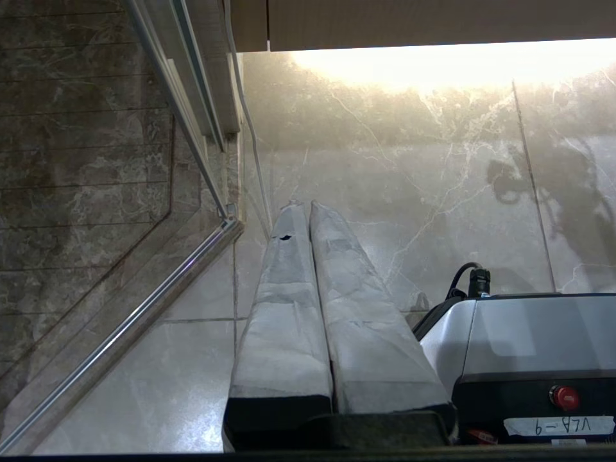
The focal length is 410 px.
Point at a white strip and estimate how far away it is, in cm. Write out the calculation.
Location: (559, 426)
Edge pixels: (505, 428), (615, 425)
Span in the image = sqrt((615 - 505)^2 + (428 - 425)^2) = 110 px
Real span: about 11.8 cm
Depth = focal length * real span / span in the image = 410 * 11.8 / 110 = 44.0 cm
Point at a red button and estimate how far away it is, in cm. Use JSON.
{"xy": [564, 396], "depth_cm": 44.4}
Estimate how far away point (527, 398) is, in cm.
45.3
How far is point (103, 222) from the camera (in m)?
0.727
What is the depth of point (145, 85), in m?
0.821
